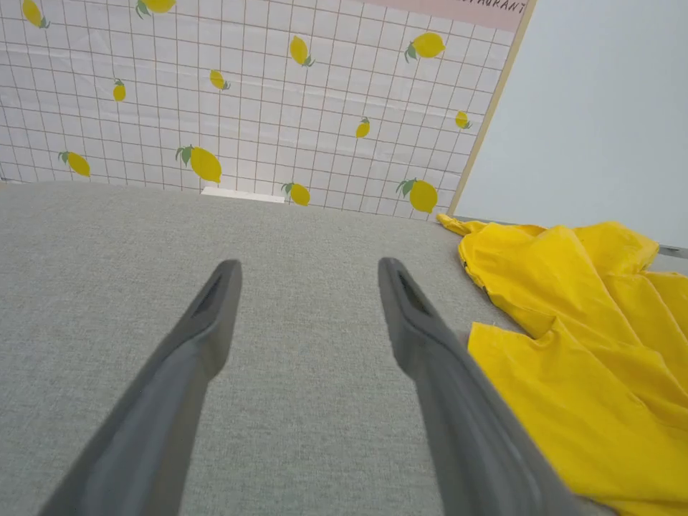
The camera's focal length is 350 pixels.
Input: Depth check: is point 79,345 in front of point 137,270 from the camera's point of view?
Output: Yes
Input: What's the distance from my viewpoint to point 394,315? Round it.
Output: 4 inches
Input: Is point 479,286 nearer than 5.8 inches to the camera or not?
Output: No
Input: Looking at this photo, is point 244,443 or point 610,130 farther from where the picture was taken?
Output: Point 610,130
